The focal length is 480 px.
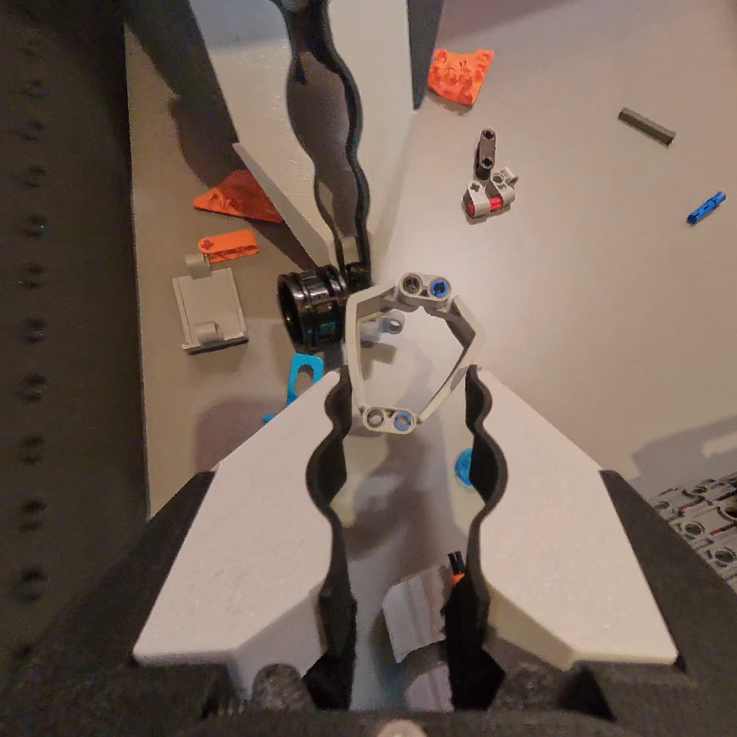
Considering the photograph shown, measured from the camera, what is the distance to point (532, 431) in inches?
3.95

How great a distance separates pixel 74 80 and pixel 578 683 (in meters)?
0.278

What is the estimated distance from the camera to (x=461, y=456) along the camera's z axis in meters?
0.190

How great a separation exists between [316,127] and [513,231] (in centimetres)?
10.8

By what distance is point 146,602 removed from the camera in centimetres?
6.8

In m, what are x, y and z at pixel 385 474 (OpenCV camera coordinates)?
(0.008, 0.044, 0.190)

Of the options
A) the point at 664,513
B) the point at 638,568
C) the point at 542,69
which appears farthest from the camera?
the point at 542,69

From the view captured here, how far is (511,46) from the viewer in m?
0.277

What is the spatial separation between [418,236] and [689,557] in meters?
0.187

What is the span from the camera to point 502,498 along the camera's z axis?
0.272 feet

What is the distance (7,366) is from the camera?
18.0 centimetres

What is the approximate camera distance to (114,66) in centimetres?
24.5

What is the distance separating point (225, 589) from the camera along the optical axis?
69 millimetres

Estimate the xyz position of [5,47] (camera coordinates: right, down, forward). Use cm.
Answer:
(-14.8, -13.0, 23.0)

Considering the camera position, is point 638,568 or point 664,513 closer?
point 638,568

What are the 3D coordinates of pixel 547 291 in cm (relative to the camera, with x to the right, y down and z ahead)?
(8.5, -3.4, 22.3)

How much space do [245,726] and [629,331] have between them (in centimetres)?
22.3

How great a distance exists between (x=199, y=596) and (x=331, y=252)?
14.9 cm

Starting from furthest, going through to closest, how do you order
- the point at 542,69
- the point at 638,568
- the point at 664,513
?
the point at 542,69 → the point at 664,513 → the point at 638,568

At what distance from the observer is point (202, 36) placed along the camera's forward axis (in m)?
0.159

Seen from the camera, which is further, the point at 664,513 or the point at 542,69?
the point at 542,69
